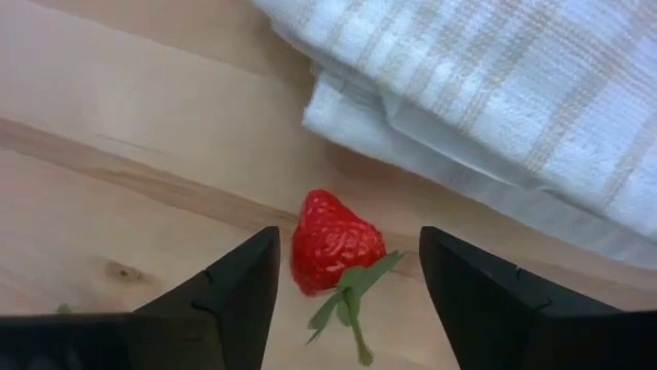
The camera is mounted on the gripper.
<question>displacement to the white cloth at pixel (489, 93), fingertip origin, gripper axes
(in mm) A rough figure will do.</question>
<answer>right 33 millimetres, up 47 millimetres, back 4 millimetres</answer>
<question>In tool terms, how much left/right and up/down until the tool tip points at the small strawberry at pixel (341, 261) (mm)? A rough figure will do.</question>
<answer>left 6 millimetres, down 2 millimetres</answer>
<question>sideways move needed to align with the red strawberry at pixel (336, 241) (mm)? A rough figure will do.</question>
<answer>left 8 millimetres</answer>
